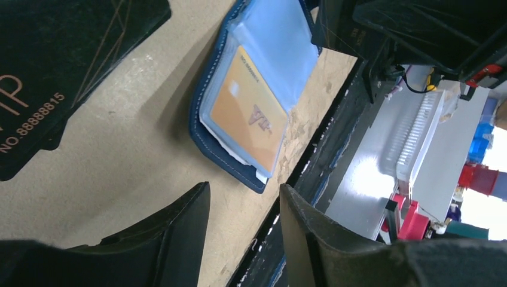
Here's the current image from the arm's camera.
(1) How far does the gold credit card at (249, 113) sit from the gripper fingertips? In centimetres, please. Leave out the unit.
Solution: 5.2
